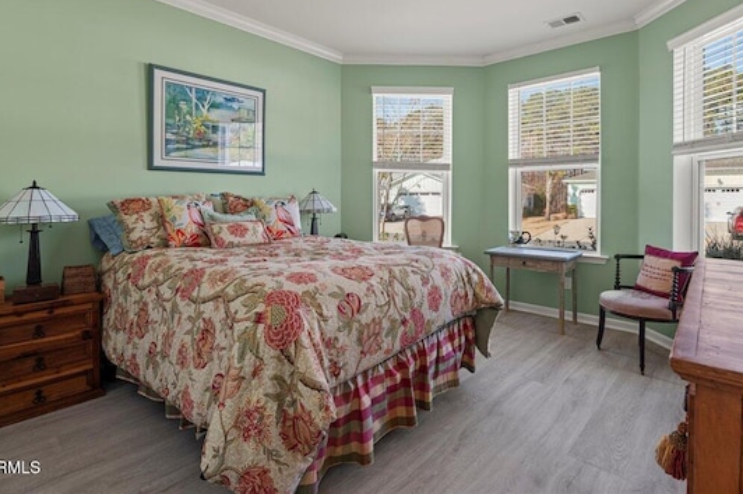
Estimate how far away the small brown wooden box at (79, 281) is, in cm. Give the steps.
Edges: (61, 279), (97, 279)
True span ≈ 21.6 cm
Span in pixels = 97 − 61 = 36 px
Focal length ≈ 410 px
Depth = focal length × true span / span in pixels = 410 × 21.6 / 36 = 246.0 cm
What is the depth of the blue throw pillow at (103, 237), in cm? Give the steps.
Edges: (106, 214), (113, 255)
True span ≈ 28.0 cm
Span in pixels = √((113 − 106)² + (255 − 214)²) = 42 px
Depth = focal length × true span / span in pixels = 410 × 28.0 / 42 = 273.3 cm
